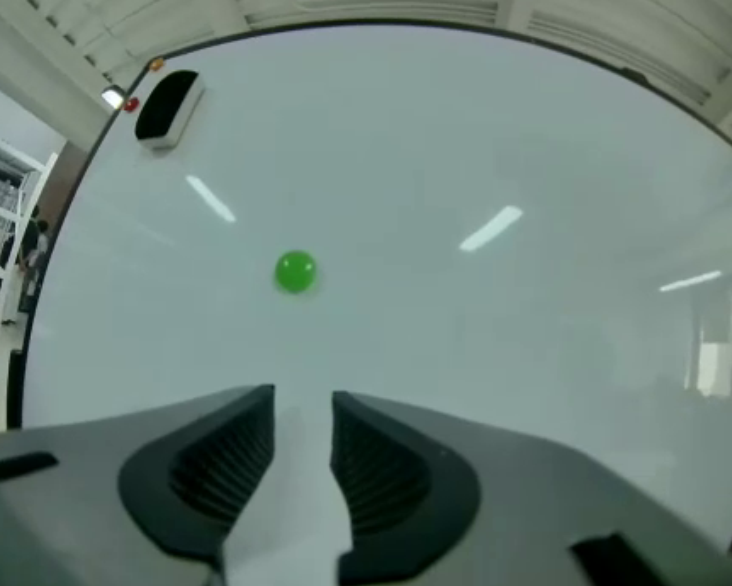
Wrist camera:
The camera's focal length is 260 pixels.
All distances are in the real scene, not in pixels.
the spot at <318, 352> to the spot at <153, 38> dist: 234.1 cm
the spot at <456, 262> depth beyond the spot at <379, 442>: 11.5 cm
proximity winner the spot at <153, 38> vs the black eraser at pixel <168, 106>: the black eraser at pixel <168, 106>
